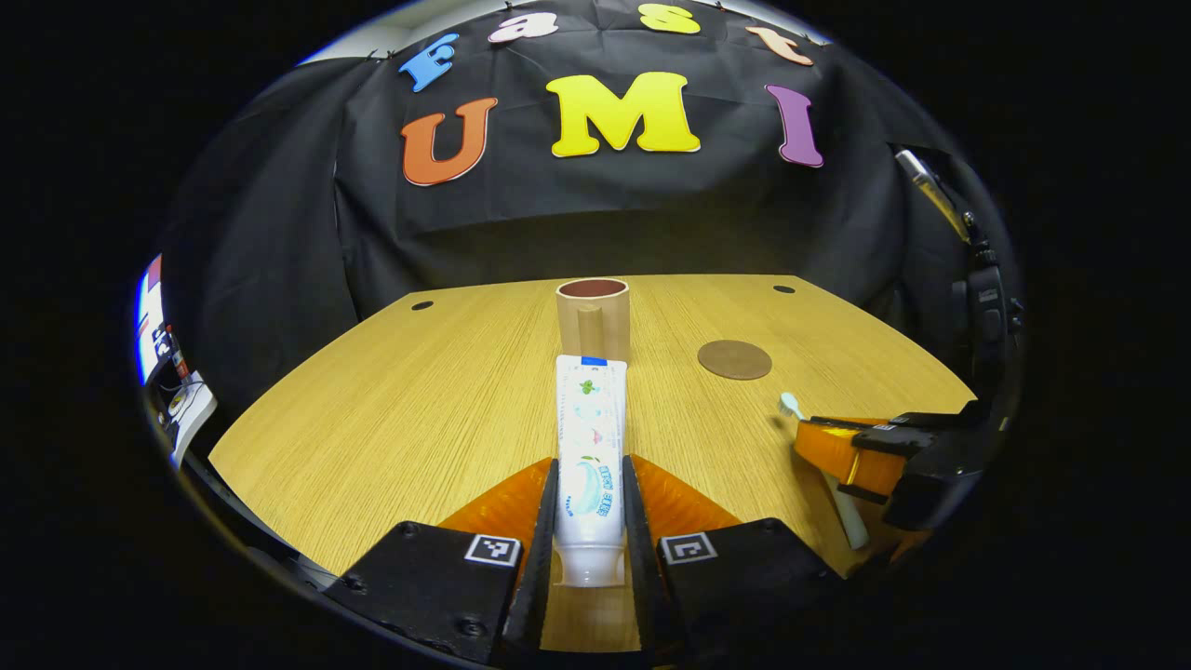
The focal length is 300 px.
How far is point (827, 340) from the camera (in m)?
0.314
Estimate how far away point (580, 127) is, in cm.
49.8
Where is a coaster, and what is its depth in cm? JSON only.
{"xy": [733, 359], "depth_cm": 29.7}
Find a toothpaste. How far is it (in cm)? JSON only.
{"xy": [589, 519], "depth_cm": 10.5}
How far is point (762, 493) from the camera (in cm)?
14.7
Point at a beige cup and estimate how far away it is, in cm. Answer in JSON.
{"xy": [593, 299], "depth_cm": 23.9}
